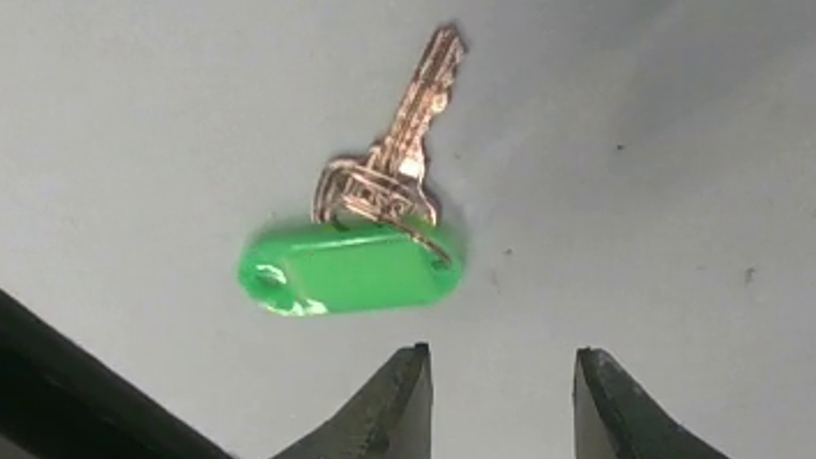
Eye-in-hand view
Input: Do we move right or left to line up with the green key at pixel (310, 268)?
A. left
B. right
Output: A. left
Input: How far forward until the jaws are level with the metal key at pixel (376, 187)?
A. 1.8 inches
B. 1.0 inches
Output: A. 1.8 inches
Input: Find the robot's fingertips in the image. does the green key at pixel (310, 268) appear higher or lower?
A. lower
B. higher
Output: B. higher
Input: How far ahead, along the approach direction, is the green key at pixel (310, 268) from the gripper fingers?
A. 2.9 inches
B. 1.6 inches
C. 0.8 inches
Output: B. 1.6 inches
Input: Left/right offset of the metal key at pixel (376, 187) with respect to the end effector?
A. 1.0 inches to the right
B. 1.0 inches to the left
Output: B. 1.0 inches to the left
